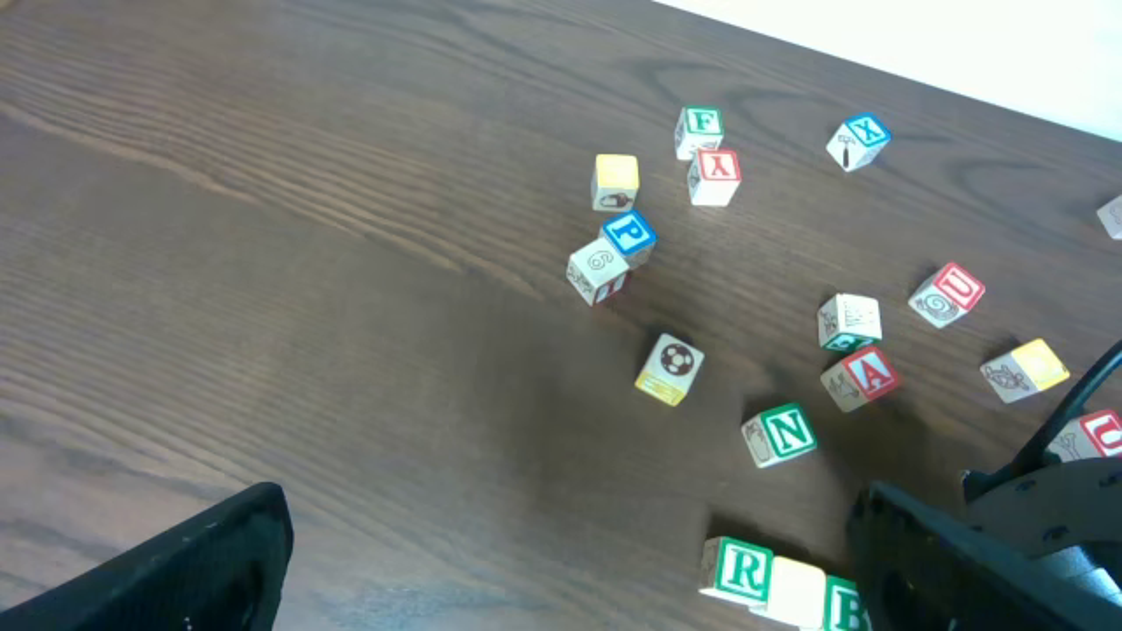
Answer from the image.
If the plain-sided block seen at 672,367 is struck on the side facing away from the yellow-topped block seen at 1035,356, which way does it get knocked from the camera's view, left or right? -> Right
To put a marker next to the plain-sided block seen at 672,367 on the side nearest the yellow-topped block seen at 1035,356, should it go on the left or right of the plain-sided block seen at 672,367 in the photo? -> Right
